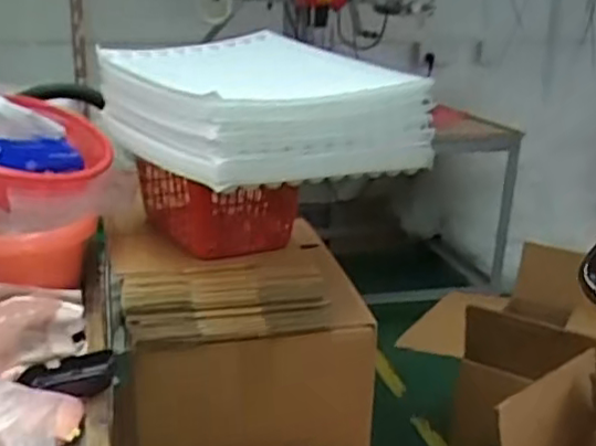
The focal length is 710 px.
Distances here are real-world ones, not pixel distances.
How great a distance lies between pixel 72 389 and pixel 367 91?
1.530 feet

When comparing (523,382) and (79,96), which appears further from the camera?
(523,382)

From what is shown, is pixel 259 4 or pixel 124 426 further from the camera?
pixel 259 4

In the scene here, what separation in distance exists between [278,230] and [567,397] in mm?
594

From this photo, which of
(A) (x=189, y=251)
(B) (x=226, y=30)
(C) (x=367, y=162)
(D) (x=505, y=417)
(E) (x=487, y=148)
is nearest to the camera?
(C) (x=367, y=162)

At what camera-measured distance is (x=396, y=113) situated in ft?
2.766

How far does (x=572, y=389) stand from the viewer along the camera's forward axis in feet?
4.011

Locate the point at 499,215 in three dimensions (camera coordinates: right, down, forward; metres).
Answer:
(0.658, -0.024, 2.347)

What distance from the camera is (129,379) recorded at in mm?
861

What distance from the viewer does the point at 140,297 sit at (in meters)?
0.839

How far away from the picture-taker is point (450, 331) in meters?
1.683

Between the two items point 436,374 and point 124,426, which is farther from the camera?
point 436,374

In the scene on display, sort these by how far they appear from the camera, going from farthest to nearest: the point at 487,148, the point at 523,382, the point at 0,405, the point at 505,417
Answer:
the point at 487,148
the point at 523,382
the point at 505,417
the point at 0,405

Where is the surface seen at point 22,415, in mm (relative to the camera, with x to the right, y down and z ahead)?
(-216, 152, 545)

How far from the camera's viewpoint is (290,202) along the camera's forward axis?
981 millimetres

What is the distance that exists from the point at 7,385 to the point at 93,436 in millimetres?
127

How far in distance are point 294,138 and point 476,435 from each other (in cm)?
95.8

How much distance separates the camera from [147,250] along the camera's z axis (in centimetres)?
93.9

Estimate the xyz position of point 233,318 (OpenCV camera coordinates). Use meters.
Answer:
(-0.078, 0.117, 0.858)

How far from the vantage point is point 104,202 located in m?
0.941

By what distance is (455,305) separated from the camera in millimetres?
1720

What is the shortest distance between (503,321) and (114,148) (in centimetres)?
85.9

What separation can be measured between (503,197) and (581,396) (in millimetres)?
1173
